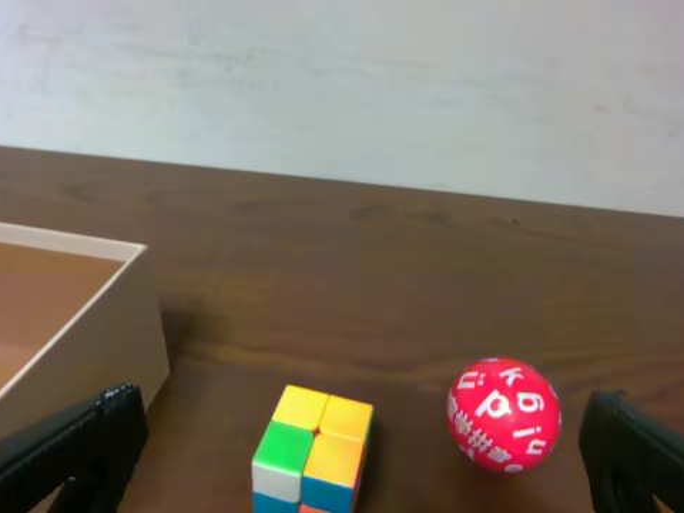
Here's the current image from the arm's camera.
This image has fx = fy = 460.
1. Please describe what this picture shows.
The picture shows a multicoloured puzzle cube, a red ball with white lettering and part of an open box on a brown wooden surface, with dark gripper fingers at the lower edges and a pale wall behind.
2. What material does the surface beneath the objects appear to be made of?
Wood or wood-effect laminate.
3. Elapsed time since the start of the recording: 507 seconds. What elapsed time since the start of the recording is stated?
The stated elapsed time is 507 seconds.
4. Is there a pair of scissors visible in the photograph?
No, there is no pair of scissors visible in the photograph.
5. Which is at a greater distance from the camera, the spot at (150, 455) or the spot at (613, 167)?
Of the spot at (150, 455) and the spot at (613, 167), the one with the larger depth is the spot at (613, 167).
